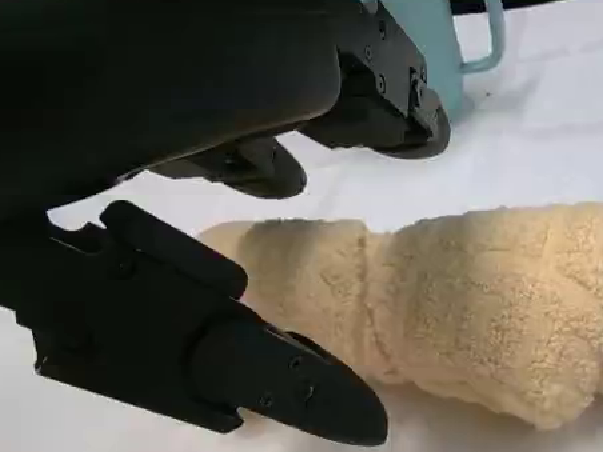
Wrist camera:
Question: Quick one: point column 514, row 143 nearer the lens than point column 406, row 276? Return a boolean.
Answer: false

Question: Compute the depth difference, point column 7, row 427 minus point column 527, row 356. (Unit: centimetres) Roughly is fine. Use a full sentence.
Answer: Along the viewing axis, point column 7, row 427 lies beyond point column 527, row 356 by 17 cm.

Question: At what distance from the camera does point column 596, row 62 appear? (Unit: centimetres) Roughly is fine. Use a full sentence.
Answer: The range from the camera to point column 596, row 62 is 30 cm.

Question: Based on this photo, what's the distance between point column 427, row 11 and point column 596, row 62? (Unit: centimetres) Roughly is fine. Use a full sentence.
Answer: Point column 596, row 62 lies at a distance from point column 427, row 11 of about 12 cm.

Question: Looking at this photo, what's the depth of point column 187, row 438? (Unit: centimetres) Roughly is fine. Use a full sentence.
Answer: Measured from the camera, point column 187, row 438 is 23 cm away.

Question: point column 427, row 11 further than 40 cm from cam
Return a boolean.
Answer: false

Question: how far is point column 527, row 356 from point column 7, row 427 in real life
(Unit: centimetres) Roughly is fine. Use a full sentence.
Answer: The distance separating point column 7, row 427 and point column 527, row 356 is roughly 29 cm.

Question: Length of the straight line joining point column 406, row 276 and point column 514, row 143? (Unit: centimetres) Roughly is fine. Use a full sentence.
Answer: The distance of point column 406, row 276 from point column 514, row 143 is about 16 cm.

